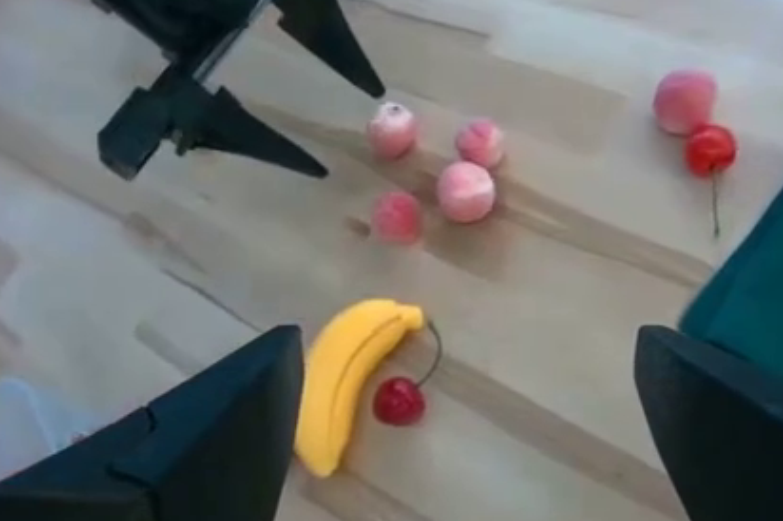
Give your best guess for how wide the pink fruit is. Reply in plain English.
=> About 2.9 cm across.
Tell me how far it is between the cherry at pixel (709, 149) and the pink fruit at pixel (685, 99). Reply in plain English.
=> Around 2.9 cm, point to point.
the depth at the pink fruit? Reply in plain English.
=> About 31.6 cm from the camera.
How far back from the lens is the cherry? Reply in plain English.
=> Maybe 30.8 cm.
